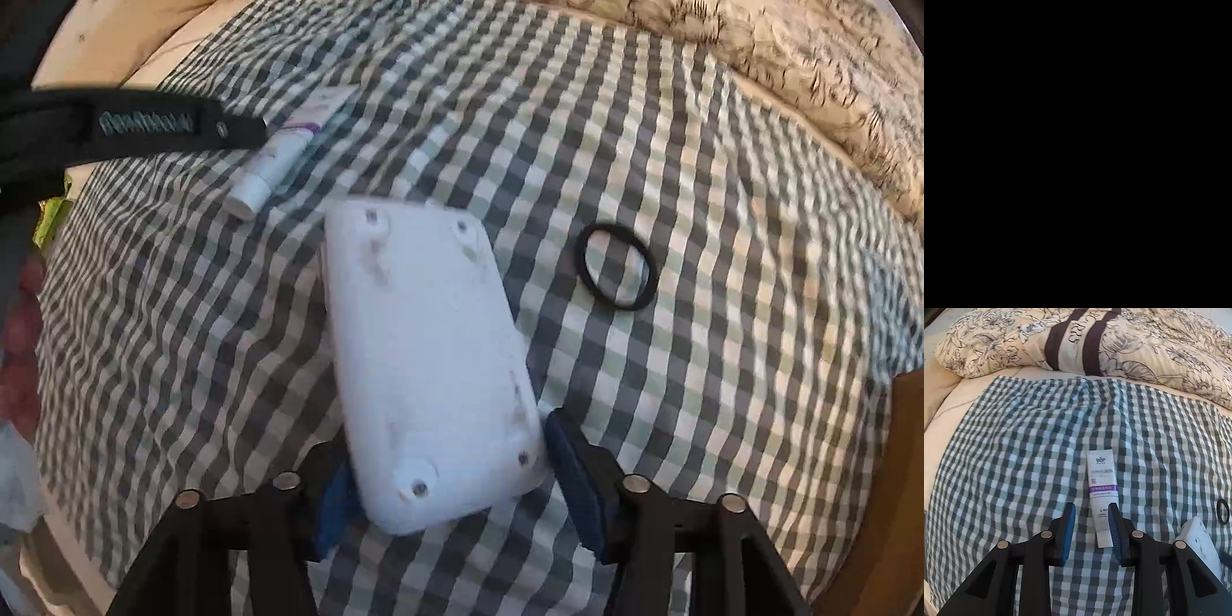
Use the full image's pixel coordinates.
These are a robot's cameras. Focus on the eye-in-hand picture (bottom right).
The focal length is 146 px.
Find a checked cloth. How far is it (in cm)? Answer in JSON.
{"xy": [1013, 462], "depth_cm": 16.9}
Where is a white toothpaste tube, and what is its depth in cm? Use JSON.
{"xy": [1102, 495], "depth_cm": 15.1}
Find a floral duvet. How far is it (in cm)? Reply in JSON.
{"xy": [1120, 348], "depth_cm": 20.9}
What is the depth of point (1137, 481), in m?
0.169
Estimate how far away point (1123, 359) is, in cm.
21.8
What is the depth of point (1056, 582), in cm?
11.7
